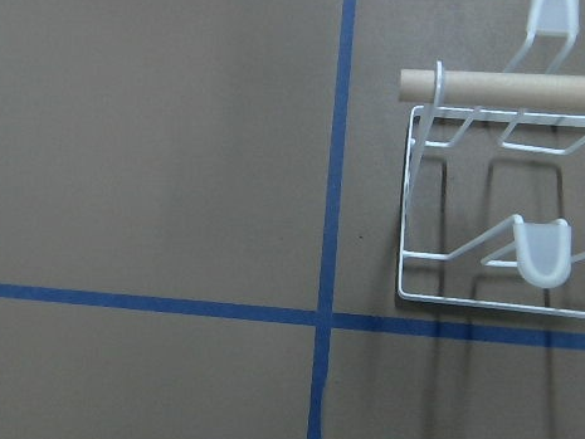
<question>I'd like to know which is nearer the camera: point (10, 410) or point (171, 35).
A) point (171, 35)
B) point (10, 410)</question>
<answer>B) point (10, 410)</answer>
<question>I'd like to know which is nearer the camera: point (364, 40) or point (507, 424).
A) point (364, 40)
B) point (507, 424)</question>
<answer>B) point (507, 424)</answer>
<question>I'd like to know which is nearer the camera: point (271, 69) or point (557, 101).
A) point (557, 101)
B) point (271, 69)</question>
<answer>A) point (557, 101)</answer>
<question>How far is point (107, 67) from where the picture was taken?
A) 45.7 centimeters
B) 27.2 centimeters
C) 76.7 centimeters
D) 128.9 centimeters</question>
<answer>A) 45.7 centimeters</answer>
